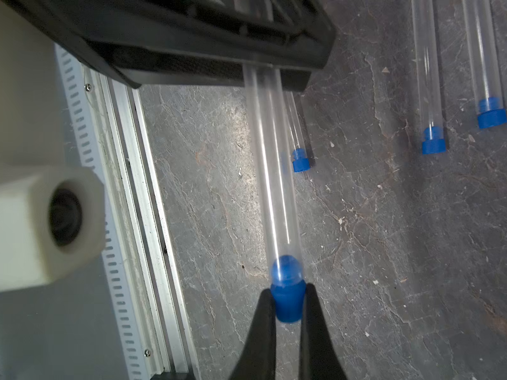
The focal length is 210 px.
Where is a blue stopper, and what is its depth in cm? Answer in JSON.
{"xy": [290, 298], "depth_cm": 8.3}
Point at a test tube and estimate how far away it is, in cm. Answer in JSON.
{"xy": [490, 69], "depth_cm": 16.8}
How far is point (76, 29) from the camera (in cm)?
6.0
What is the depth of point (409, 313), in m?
0.202
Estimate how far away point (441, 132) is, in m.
0.176
